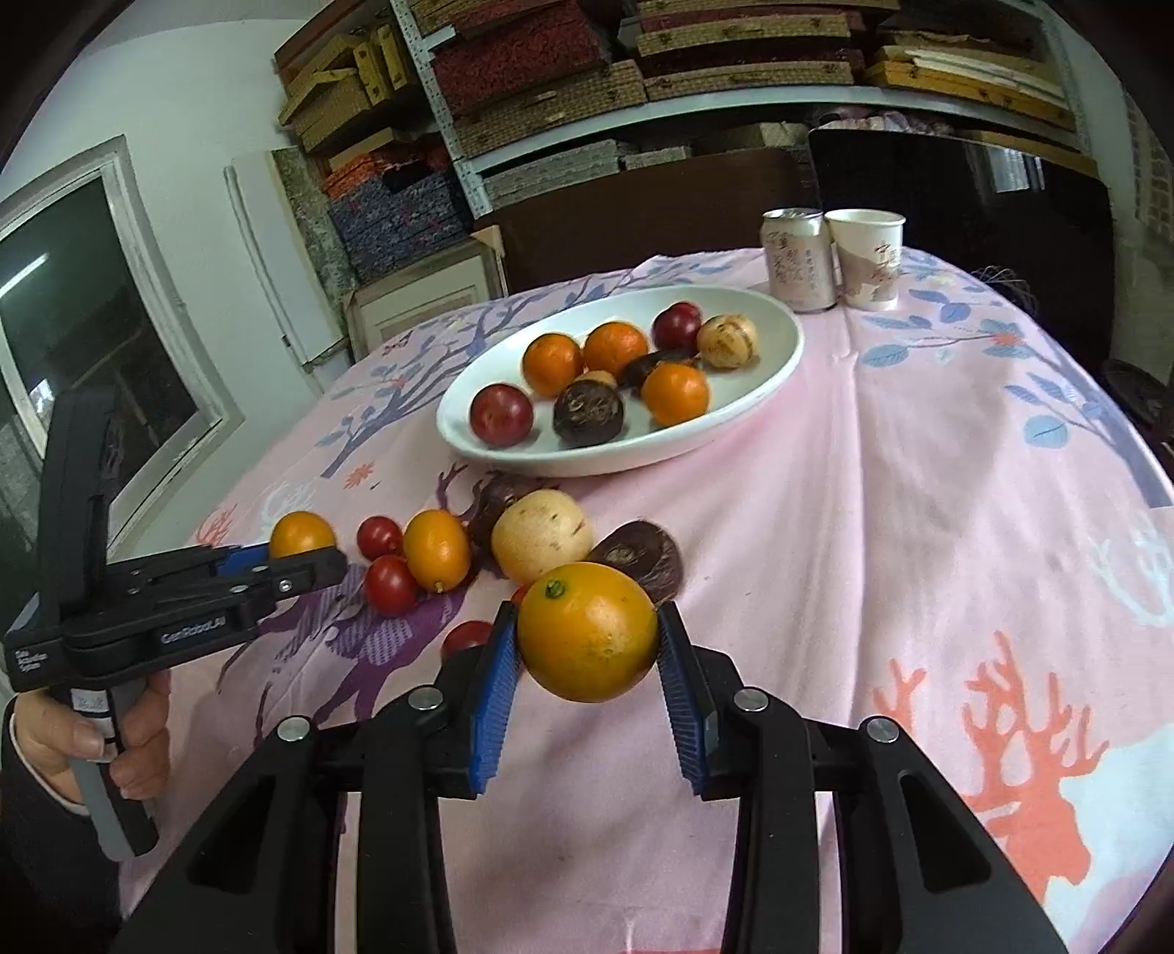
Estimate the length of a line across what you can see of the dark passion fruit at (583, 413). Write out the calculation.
Real span: about 4.0 cm
Edges: (553, 413), (624, 413)
Span in the image = 624 - 553 = 71 px
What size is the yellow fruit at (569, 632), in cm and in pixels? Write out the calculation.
Real span: about 3.4 cm
Edges: (517, 632), (657, 632)
Span in the image = 657 - 517 = 140 px
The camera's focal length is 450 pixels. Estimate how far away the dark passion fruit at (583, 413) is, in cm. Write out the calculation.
Depth = focal length * real span / span in the image = 450 * 4.0 / 71 = 25.4 cm
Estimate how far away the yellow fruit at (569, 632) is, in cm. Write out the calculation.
Depth = focal length * real span / span in the image = 450 * 3.4 / 140 = 10.9 cm
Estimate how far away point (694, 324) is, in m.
0.292
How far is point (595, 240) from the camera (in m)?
1.053
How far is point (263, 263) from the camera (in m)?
1.029
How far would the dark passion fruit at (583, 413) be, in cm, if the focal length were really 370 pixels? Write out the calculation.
Depth = focal length * real span / span in the image = 370 * 4.0 / 71 = 20.8 cm
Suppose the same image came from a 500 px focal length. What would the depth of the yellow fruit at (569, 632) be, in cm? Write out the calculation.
Depth = focal length * real span / span in the image = 500 * 3.4 / 140 = 12.1 cm
